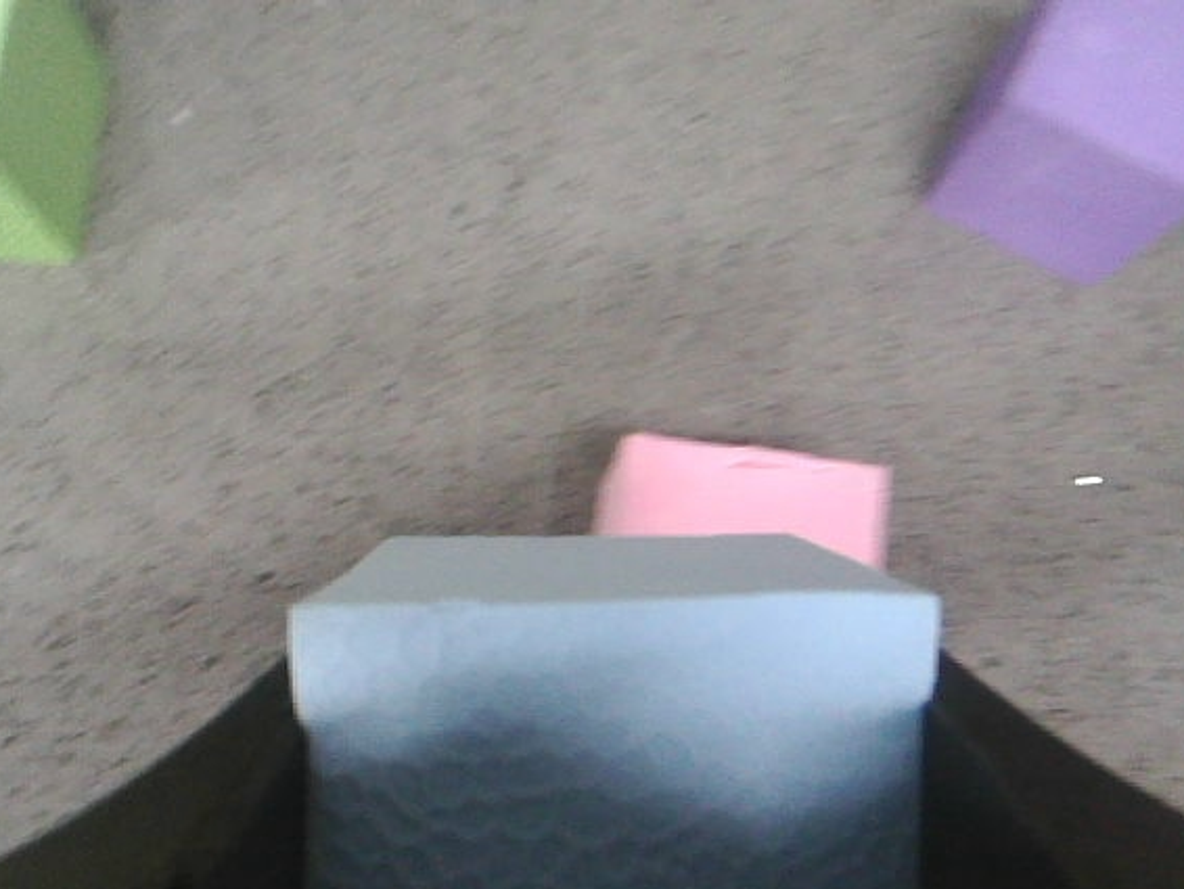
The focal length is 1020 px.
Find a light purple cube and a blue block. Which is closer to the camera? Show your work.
Light purple cube: at (1105, 120), depth ≈ 27.1 cm
Blue block: at (618, 764), depth ≈ 9.2 cm
Depths: 9.2 < 27.1
Closer: blue block
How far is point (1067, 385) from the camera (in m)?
0.32
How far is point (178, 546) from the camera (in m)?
0.28
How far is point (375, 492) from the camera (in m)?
0.29
